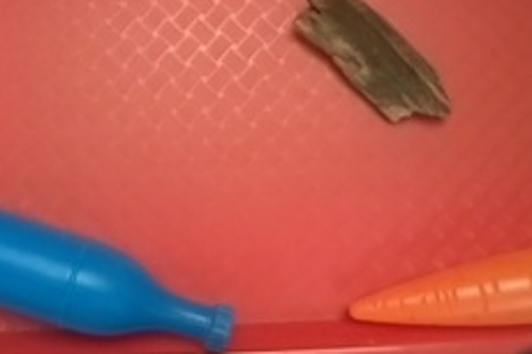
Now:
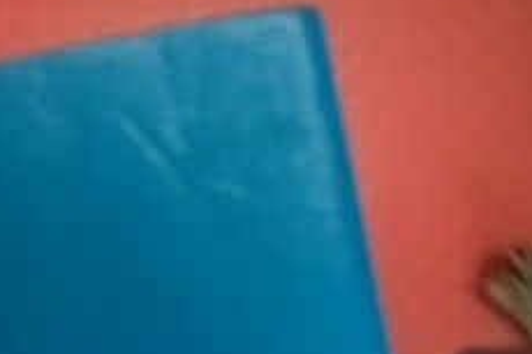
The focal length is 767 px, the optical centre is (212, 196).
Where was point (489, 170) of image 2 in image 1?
out of view
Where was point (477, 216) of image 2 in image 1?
out of view
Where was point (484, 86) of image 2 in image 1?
out of view
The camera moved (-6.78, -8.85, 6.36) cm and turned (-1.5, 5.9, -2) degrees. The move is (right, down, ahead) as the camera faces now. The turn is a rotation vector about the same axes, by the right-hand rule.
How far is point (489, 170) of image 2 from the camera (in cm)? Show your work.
In image 1: out of view, so can't triangulate
Estimated depth ≈ 21.0 cm
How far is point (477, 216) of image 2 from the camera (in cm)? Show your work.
In image 1: out of view, so can't triangulate
Estimated depth ≈ 20.9 cm
